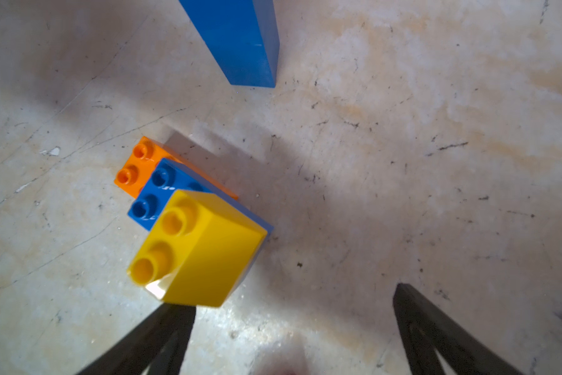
### If a card slides sideways across the lens and the tall blue brick at pixel (237,27) is still visible after the separate orange brick at pixel (150,151) is hidden, which side did the card come from, left or right?
Left.

### Which side of the separate orange brick at pixel (150,151), right or left in the camera view, faces away from the tall blue brick at pixel (237,27)?
Left.

